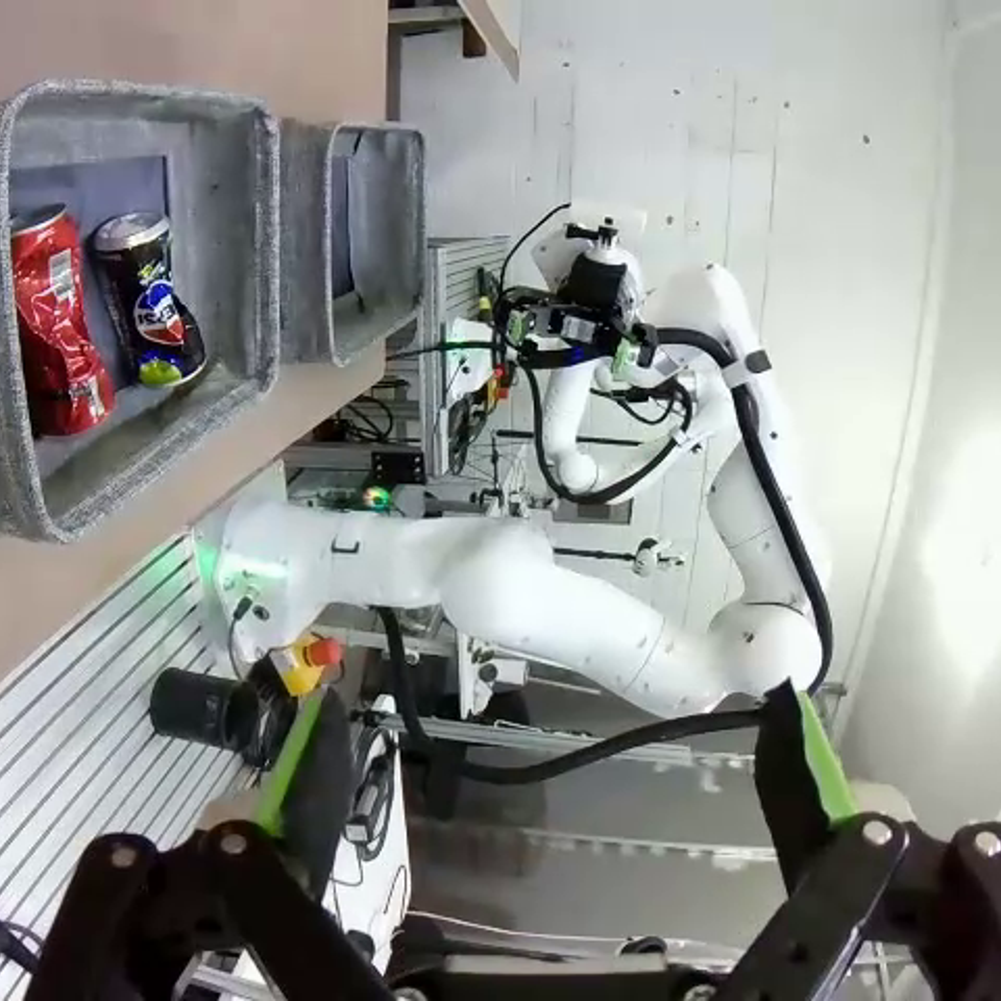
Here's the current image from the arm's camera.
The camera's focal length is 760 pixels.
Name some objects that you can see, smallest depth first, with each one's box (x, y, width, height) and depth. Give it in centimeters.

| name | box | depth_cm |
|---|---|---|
| crushed red soda can | [10, 204, 105, 232] | 35.7 |
| crushed black pepsi can | [92, 213, 114, 175] | 45.1 |
| black cylindrical object | [150, 667, 111, 86] | 76.4 |
| gray fabric bin | [282, 119, 143, 246] | 81.6 |

